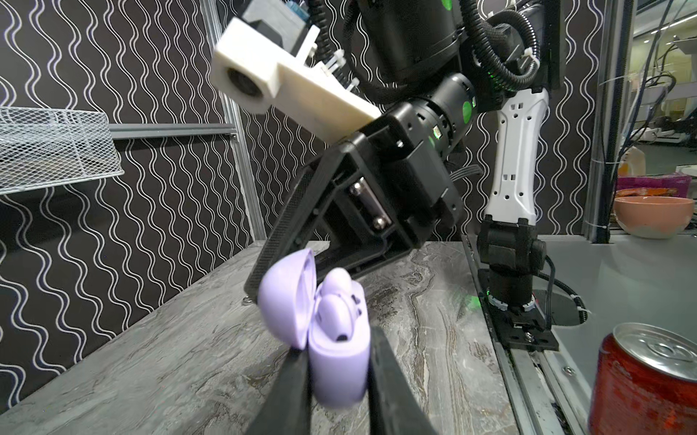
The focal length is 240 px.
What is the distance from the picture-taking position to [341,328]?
7.4cm

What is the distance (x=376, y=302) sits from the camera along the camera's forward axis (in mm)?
501

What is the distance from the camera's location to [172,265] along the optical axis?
0.68 metres

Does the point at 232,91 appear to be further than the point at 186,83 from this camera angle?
No

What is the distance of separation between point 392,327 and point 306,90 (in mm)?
410

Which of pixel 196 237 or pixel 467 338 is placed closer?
pixel 467 338

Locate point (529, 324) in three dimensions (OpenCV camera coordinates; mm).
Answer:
(287, 172, 377)

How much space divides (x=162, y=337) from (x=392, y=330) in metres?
0.45

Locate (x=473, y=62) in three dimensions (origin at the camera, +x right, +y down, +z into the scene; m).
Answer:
(0.100, -0.103, 0.187)

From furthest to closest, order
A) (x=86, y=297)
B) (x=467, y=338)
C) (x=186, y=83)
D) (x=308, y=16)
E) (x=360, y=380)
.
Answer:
1. (x=186, y=83)
2. (x=86, y=297)
3. (x=467, y=338)
4. (x=308, y=16)
5. (x=360, y=380)

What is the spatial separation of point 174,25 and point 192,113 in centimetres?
23.3

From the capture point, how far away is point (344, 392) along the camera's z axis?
6.9cm

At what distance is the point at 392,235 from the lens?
5.15 inches

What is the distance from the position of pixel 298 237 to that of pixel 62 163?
50.4 cm

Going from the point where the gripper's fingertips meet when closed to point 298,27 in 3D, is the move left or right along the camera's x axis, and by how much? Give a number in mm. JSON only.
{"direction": "left", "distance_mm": 22}

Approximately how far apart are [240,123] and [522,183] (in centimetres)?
86.4

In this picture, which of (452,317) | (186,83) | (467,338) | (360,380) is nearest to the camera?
(360,380)

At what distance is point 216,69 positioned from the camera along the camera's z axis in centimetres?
12.5

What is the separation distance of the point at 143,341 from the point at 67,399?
0.376 feet

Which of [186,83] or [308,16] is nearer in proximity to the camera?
[308,16]

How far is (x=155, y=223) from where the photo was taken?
0.65m

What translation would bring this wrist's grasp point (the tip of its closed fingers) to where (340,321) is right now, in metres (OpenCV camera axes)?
(-0.001, -0.017, -0.021)

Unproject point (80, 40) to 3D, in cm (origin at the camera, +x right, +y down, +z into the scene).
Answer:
(-56.2, -33.0, 52.0)

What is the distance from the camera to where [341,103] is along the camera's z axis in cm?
13.2

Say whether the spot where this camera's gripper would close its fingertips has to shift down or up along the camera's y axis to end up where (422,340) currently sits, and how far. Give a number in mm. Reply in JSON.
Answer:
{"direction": "down", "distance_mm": 155}

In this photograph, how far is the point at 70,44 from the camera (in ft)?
1.65

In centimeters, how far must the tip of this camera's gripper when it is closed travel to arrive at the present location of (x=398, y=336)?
36.4
